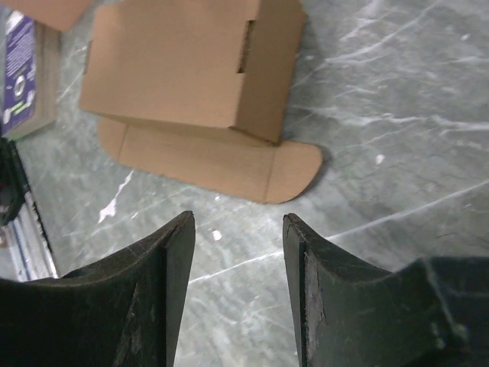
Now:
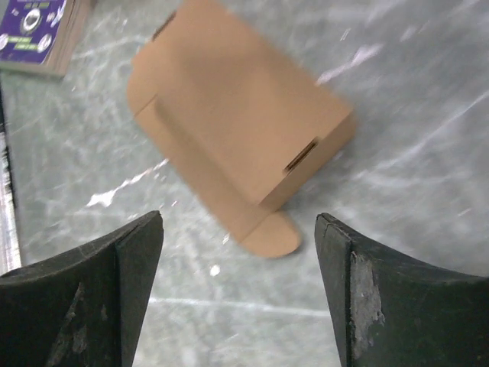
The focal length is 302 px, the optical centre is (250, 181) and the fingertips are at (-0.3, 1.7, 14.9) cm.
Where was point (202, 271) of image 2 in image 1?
[206, 240]
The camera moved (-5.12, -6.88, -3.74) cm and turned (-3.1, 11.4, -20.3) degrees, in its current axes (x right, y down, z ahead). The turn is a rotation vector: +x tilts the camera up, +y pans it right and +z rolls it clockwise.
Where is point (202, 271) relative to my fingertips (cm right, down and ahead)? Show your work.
In image 1: (206, 240)
Lens distortion: small
Corrected for the turn = (206, 240) rotated by (3.1, -11.4, 20.3) degrees = (128, 196)
Disparity in y = 196 − 271 = -75 px
Pixels from centre = 196 − 181 = 15 px
Depth = (focal length × move down − pixels from centre × move ahead) / disparity = (302 × (-6.88) − 15 × (-3.74)) / (-75) = (-2077.76 − (-56.1)) / (-75) = -2021.66 / (-75) = 27.0 cm
Right of the camera = (x − centre x) × depth / focal length = (202 − 250) × 27.0 / 302 = -4.3 cm
Down from the camera = (y − centre y) × depth / focal length = (271 − 181) × 27.0 / 302 = 8.0 cm
Offset = (right, down, depth) − fingertips = (-4.3, 8.0, 27.0) − (-0.3, 1.7, 14.9) = (-4.0, 6.3, 12.1) cm
Would the fingertips close on that exact spot? no
